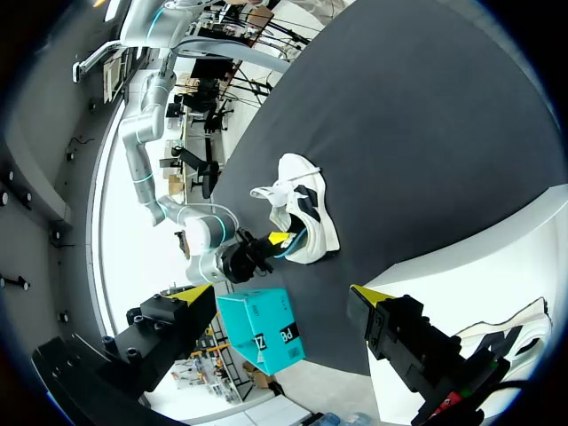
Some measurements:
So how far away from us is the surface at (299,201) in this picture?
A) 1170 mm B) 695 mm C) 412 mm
C
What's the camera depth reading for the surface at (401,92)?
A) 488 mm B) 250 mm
B
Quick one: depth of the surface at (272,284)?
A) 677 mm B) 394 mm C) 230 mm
A
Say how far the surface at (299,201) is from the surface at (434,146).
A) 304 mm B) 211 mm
A
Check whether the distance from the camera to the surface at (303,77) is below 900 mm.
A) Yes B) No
A
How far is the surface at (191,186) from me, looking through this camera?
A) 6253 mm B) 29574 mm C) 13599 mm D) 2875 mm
D
